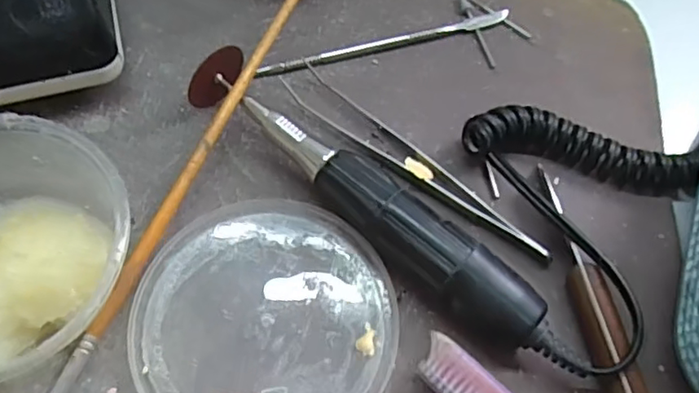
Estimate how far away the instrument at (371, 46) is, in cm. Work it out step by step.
Edges: (255, 75), (509, 15)
Actual size across the view ≈ 13.2 cm
Size in the image = sqrt((509 - 255)^2 + (75 - 15)^2) = 261 px
Focal length ≈ 600 px
Depth = focal length * actual size / size in the image = 600 * 13.2 / 261 = 30.3 cm
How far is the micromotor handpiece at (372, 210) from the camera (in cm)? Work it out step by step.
Edges: (200, 65), (535, 332)
Actual size across the view ≈ 18.3 cm
Size in the image = sqrt((535 - 200)^2 + (332 - 65)^2) = 428 px
Depth = focal length * actual size / size in the image = 600 * 18.3 / 428 = 25.7 cm
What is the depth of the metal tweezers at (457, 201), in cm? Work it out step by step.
Edges: (306, 67), (552, 258)
Actual size across the view ≈ 14.3 cm
Size in the image = sqrt((552 - 306)^2 + (258 - 67)^2) = 311 px
Depth = focal length * actual size / size in the image = 600 * 14.3 / 311 = 27.6 cm
